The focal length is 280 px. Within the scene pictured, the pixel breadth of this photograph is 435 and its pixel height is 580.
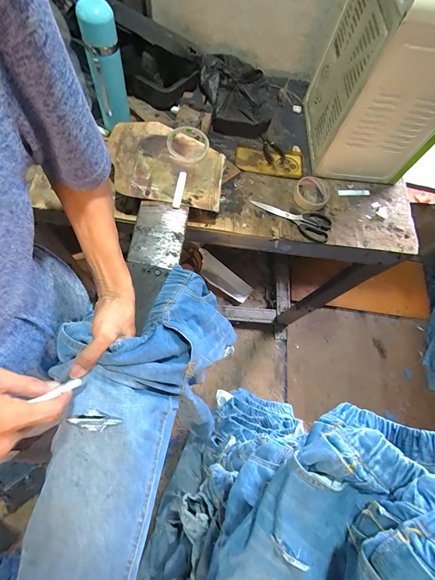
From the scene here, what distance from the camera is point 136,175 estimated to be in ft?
1.870

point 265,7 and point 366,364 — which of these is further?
point 366,364

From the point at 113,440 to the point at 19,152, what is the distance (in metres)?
0.331

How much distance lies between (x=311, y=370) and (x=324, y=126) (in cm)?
105.9

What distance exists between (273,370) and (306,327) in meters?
0.283

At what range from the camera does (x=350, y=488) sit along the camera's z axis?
0.304 meters

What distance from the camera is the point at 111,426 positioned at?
35.3 centimetres

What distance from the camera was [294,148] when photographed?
0.678m

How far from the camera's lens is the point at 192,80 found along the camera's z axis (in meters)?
0.662

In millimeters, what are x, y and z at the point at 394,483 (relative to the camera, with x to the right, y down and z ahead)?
(184, 201, 296)

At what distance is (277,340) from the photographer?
1407 mm

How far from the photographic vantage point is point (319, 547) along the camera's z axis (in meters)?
0.300

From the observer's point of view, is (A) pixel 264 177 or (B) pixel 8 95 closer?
(B) pixel 8 95

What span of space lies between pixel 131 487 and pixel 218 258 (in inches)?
45.53

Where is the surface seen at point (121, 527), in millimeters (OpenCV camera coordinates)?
(-127, 316, 380)

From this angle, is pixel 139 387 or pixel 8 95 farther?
pixel 139 387

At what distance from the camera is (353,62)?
0.494m

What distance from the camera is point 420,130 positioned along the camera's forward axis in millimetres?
571

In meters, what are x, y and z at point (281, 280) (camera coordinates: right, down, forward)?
(0.321, -0.049, 1.417)

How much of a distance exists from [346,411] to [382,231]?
460 mm

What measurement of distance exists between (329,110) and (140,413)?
0.685 m

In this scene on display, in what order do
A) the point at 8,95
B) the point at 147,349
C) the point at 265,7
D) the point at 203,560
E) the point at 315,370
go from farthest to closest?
the point at 315,370, the point at 265,7, the point at 203,560, the point at 147,349, the point at 8,95

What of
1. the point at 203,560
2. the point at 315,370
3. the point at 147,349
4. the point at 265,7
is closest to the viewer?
the point at 147,349
